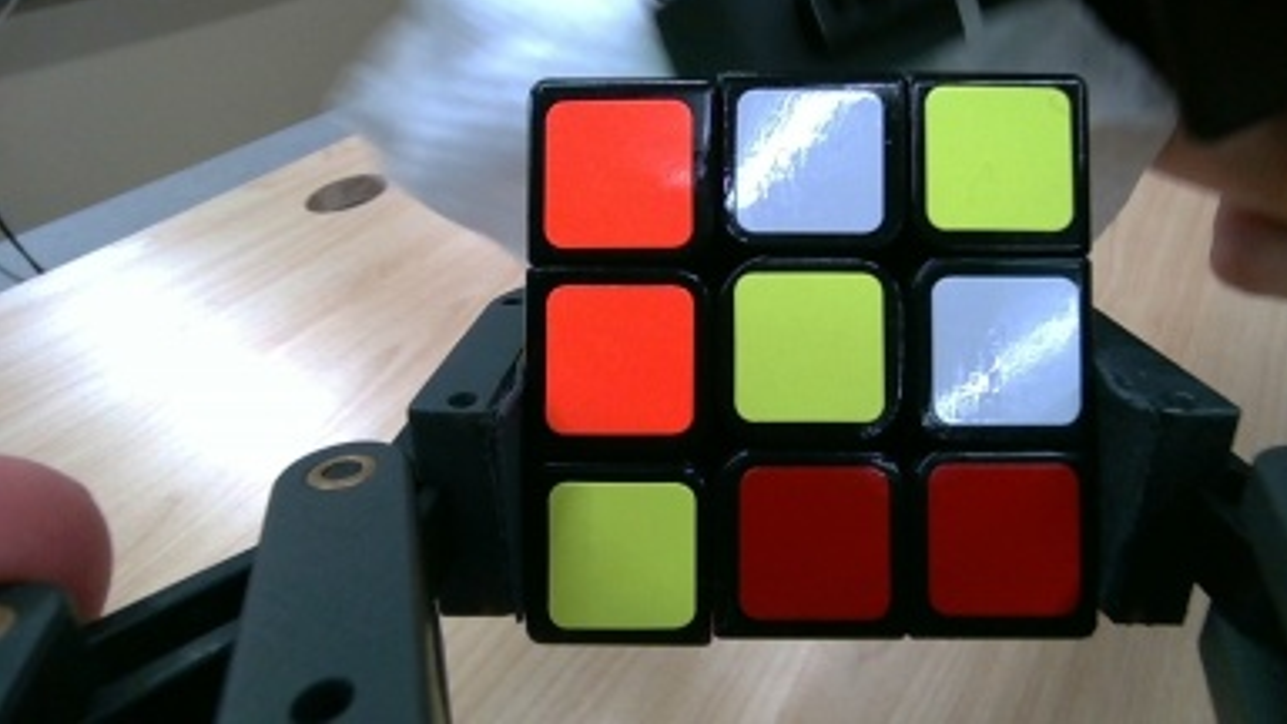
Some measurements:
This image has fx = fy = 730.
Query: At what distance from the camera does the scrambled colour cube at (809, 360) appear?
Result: Looking through the camera, the scrambled colour cube at (809, 360) is about 3.0 in away.
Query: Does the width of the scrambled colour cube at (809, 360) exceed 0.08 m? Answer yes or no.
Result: No
